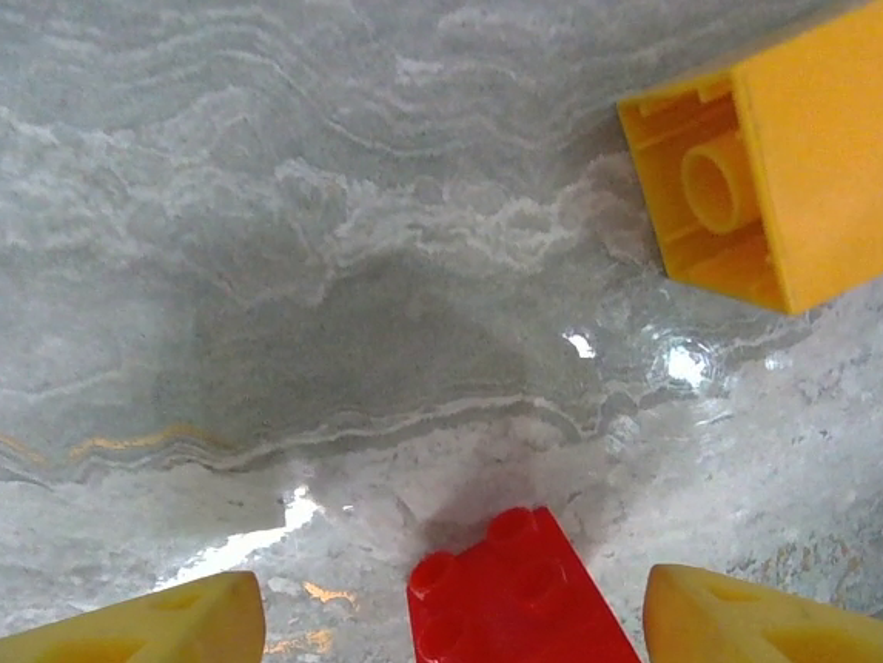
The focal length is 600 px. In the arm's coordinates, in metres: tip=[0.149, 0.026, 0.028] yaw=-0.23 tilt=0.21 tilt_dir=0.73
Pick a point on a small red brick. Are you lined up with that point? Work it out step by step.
Small red brick: at (521, 629)
Going straight down, the gripper lands at: (440, 530)
Error right in the picture ≈ 0.009 m
Error up in the picture ≈ -0.004 m
Picture right, in the arm's axes = (cos(yaw), sin(yaw)) = (cos(-0.23), sin(-0.23)) = (0.974, -0.228)
Picture up, in the arm's axes = (-sin(yaw), cos(yaw)) = (0.228, 0.974)
Move = error right × picture right + error up × picture up = 0.009 × (0.974, -0.228) + (-0.004) × (0.228, 0.974) = (0.008, -0.006) m
Goal = tip + move = (0.149, 0.026) + (0.008, -0.006) = (0.157, 0.020) m
Length of the move = √(0.008² + (-0.006)²) = 0.010 m
Lined up (within 0.02 m)? 0.010 < 0.02, so yes
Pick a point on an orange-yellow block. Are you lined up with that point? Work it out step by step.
Orange-yellow block: at (817, 154)
Going straight down, the gripper lands at: (440, 530)
Error right in the picture ≈ 0.042 m
Error up in the picture ≈ 0.064 m
Picture right, in the arm's axes = (cos(yaw), sin(yaw)) = (cos(-0.23), sin(-0.23)) = (0.974, -0.228)
Picture up, in the arm's axes = (-sin(yaw), cos(yaw)) = (0.228, 0.974)
Move = error right × picture right + error up × picture up = 0.042 × (0.974, -0.228) + 0.064 × (0.228, 0.974) = (0.056, 0.053) m
Goal = tip + move = (0.149, 0.026) + (0.056, 0.053) = (0.205, 0.079) m
Length of the move = √(0.056² + 0.053²) = 0.077 m
Lined up (within 0.02 m)? 0.077 ≥ 0.02, so no
